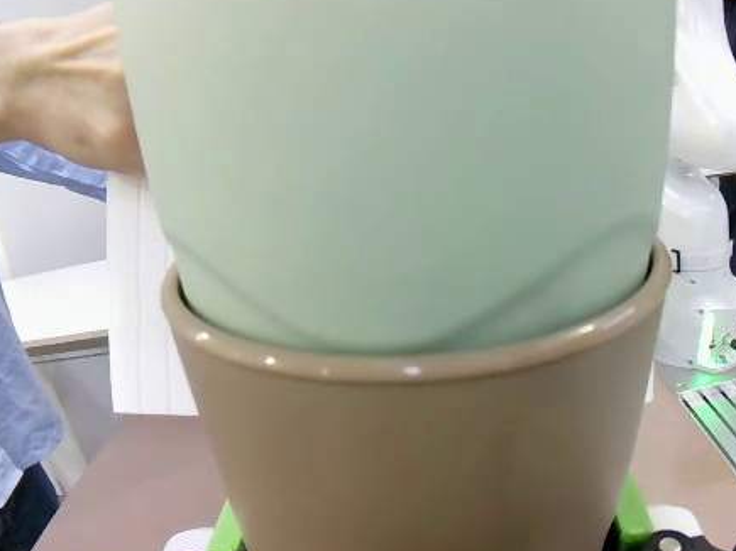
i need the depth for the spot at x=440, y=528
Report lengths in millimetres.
~73 millimetres
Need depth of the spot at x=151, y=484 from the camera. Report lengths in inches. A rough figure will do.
~22 inches
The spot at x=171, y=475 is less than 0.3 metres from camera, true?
nope
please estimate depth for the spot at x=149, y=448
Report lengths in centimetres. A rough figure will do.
~61 centimetres
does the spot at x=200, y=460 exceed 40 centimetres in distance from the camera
yep
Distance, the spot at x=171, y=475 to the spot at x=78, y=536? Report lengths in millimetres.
~114 millimetres
